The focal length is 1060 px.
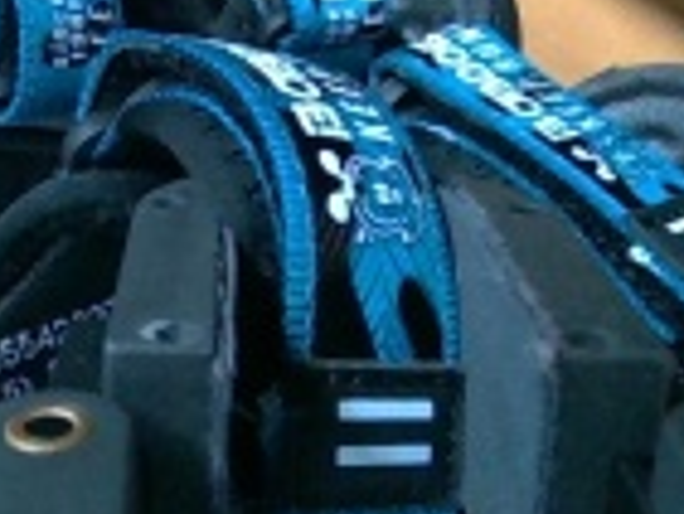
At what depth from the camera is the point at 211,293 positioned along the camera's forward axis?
0.260 ft

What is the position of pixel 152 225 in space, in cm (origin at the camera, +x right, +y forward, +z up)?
(-1.6, 8.9, 0.3)

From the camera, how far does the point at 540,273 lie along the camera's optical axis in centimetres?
8.4

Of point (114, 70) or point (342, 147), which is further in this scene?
point (114, 70)

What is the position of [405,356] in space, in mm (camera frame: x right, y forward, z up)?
(5, 95, -9)

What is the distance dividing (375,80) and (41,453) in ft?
0.347

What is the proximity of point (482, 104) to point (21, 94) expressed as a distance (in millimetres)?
61

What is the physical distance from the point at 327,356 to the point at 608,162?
0.056m

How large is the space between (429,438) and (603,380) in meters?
0.021

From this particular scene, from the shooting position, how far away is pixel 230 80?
110 mm

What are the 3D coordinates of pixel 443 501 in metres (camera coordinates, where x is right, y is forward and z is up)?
(0.008, 0.093, -0.021)

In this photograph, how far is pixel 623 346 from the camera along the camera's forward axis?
75 millimetres

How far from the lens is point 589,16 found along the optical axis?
0.870 feet

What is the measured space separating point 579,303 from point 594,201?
4.9 cm

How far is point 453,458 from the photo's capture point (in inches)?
3.64

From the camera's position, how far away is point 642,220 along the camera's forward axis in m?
0.124

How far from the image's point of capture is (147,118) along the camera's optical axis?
0.118 m

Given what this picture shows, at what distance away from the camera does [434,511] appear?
0.094m

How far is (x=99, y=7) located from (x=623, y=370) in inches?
3.86
